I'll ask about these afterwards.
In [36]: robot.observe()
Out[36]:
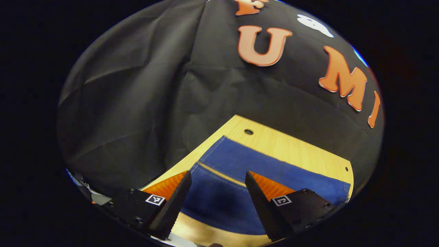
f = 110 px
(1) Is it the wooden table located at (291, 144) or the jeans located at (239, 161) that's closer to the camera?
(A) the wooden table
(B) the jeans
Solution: B
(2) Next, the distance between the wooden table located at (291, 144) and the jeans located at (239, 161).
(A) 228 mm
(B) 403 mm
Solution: B
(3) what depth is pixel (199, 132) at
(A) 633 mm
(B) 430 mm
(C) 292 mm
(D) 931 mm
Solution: D
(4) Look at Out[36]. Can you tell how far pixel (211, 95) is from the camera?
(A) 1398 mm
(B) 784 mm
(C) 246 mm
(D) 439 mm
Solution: B
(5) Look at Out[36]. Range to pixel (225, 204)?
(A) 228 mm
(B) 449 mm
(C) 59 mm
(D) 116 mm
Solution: A
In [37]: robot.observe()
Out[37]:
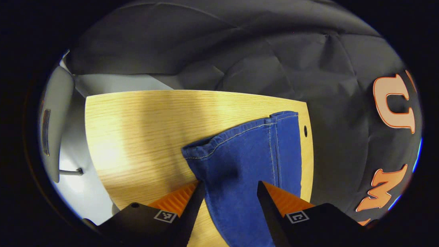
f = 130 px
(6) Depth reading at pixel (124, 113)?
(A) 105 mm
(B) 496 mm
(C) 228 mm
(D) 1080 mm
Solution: A
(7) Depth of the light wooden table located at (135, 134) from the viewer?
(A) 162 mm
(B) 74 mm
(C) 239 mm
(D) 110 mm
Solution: D
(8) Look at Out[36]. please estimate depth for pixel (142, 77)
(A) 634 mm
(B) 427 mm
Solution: B
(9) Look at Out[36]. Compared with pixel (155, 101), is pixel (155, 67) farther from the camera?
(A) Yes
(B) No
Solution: B
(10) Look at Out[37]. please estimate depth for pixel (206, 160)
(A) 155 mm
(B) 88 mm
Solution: A
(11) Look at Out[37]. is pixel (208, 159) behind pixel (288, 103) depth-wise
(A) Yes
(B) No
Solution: B
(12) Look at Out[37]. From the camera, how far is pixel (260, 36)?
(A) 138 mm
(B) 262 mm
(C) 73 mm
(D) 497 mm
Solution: D
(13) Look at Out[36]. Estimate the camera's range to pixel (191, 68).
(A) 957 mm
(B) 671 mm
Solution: B
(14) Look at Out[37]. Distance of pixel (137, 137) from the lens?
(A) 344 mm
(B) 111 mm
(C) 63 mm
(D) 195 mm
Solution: B
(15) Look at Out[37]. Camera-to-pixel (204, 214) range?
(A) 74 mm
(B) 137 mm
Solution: B
